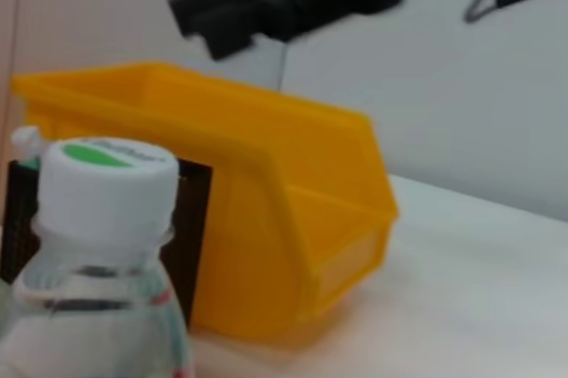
If the goal is to get the white cap at (106,191) farther from the photo's vertical midline, should I tap its left or right side? Format: JSON
=> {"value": "right"}
With pixel rows counted downward from the top edge, which has the larger row number, the bottle at (84,365) or the white cap at (106,191)? Format: JSON
=> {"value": "the bottle"}
Trimming the image upward from its lower edge, which of the white cap at (106,191) or the bottle at (84,365) is the first to be trimmed off? Format: JSON
=> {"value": "the bottle"}
